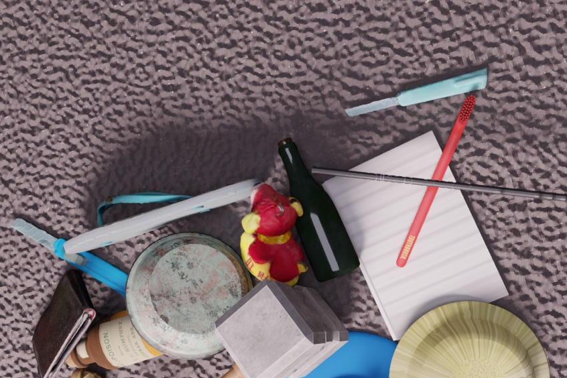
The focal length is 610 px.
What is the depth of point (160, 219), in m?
0.72
